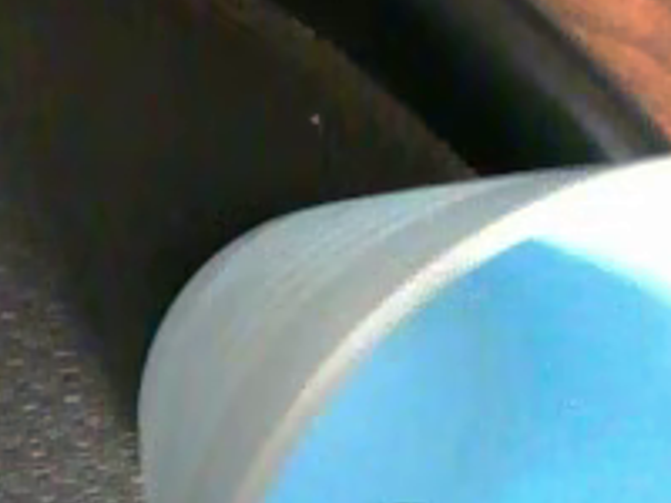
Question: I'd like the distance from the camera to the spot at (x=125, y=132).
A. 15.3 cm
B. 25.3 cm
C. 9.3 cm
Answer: A

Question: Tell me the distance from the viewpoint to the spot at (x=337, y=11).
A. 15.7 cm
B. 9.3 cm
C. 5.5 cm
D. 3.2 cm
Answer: A

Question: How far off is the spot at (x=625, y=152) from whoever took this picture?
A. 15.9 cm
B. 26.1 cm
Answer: A

